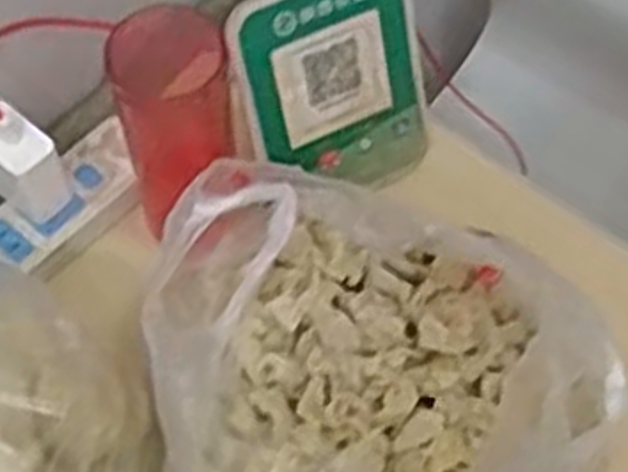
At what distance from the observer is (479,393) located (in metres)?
0.651

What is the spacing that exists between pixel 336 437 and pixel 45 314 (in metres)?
0.166

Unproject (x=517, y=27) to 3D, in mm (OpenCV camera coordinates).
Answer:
(196, -200, 1182)

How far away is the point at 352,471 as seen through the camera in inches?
25.07

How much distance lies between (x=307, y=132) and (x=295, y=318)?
13.1cm

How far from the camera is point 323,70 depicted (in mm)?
725

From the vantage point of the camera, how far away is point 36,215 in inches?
29.72

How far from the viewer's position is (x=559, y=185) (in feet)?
4.033

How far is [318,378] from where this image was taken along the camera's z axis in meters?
0.656

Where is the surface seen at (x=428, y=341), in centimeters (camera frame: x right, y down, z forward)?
(6.2, 5.8, 66.2)

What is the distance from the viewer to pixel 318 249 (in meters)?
0.695

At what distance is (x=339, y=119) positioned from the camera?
750 millimetres

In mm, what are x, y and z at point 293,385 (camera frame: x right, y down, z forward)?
(-11, 83, 665)

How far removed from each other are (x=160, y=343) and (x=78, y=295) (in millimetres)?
192

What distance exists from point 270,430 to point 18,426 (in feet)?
0.472

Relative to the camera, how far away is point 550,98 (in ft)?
3.958
